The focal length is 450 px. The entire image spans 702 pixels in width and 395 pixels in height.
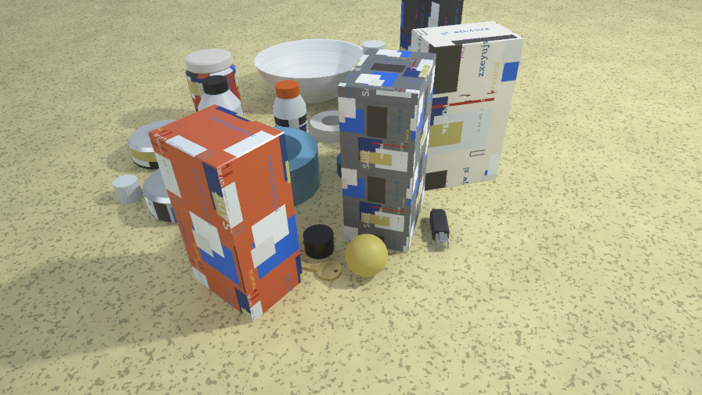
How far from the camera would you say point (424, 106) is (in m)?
0.401

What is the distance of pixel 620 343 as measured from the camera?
0.365 meters

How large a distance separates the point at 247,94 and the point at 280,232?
1.543 ft

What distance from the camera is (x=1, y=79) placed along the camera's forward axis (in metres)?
0.865

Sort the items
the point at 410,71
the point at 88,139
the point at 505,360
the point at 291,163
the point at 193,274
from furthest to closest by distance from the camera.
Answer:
1. the point at 88,139
2. the point at 291,163
3. the point at 193,274
4. the point at 410,71
5. the point at 505,360

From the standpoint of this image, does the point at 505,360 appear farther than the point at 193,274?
No

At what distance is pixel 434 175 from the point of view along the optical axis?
20.81 inches

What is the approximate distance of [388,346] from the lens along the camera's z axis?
369mm

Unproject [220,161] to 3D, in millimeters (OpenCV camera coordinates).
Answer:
(-87, -24, 304)

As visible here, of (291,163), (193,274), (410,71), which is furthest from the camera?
(291,163)

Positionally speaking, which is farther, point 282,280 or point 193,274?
point 193,274

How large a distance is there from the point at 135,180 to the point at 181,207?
0.198m

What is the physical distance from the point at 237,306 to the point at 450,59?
30.9 cm

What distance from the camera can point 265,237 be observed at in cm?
36.1

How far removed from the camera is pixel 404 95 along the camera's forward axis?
0.358m

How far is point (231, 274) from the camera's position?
14.55 inches

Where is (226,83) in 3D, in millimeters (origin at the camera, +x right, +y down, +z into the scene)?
(-152, -139, 552)

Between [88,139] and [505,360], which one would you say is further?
[88,139]

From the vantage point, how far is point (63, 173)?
0.591m

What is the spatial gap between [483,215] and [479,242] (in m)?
0.045

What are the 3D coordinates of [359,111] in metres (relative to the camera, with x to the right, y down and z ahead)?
(0.007, -0.071, 0.378)

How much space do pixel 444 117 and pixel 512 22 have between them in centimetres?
73.8

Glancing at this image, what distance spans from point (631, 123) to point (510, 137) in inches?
7.38
